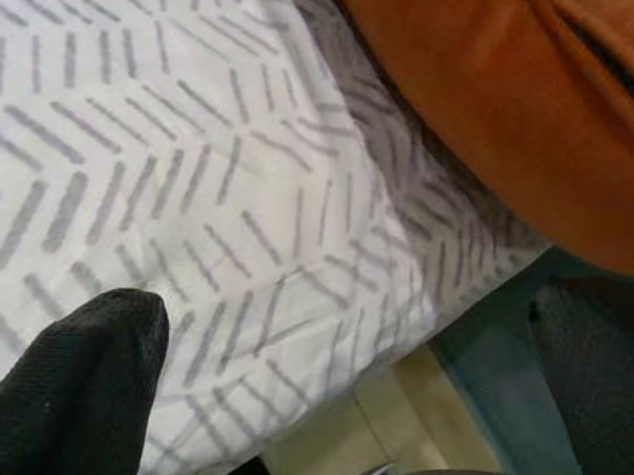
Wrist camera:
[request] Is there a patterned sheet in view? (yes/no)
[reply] yes
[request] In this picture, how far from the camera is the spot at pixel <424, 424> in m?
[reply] That's 0.821 m.
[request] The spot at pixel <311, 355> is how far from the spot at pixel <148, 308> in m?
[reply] Straight line: 0.179 m.
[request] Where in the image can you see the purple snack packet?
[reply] I can't see the purple snack packet here.
